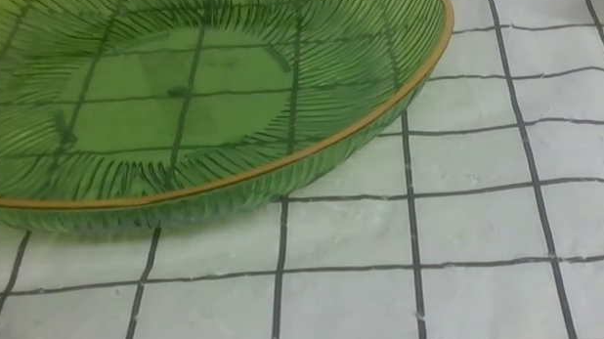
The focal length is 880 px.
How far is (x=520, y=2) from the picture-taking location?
17.45 inches

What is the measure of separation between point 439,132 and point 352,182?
0.046 metres

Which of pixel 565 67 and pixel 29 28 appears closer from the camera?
pixel 565 67

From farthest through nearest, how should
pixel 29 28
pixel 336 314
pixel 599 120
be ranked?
pixel 29 28
pixel 599 120
pixel 336 314

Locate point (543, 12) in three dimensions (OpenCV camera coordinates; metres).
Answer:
(0.118, -0.077, 0.432)

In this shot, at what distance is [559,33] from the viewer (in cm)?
41.5

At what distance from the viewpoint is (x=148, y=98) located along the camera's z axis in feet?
1.341

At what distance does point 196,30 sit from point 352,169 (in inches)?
5.60

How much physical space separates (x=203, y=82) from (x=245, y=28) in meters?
0.049

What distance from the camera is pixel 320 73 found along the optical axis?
0.408 meters

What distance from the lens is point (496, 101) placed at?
1.237 feet

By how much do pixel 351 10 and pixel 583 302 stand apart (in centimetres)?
21.2

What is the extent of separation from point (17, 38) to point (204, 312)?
213 mm

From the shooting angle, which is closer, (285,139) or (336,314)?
(336,314)

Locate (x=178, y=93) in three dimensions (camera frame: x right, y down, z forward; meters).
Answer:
(-0.055, -0.034, 0.409)

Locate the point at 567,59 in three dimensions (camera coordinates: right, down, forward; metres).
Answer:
(0.119, -0.050, 0.397)

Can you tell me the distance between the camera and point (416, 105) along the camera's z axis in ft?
1.249

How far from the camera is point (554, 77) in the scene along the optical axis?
1.267 feet

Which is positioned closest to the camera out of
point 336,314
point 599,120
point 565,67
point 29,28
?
point 336,314

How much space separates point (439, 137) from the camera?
1.183ft

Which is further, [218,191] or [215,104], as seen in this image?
[215,104]

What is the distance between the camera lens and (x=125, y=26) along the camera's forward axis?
1.518 feet

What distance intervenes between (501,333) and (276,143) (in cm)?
13.6
